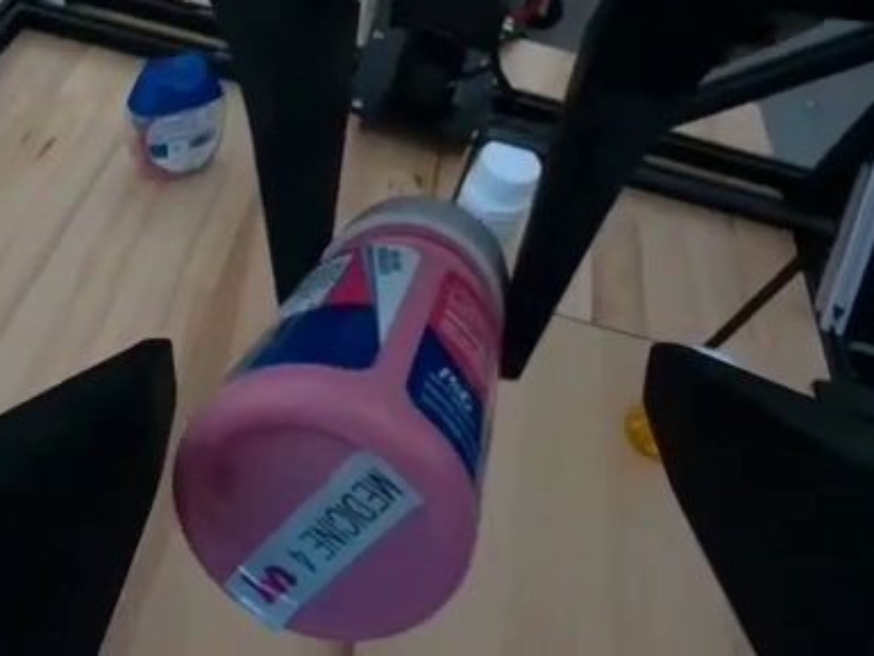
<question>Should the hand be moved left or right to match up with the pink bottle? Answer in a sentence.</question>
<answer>For alignment with the pink bottle, the direction of travel is left.</answer>
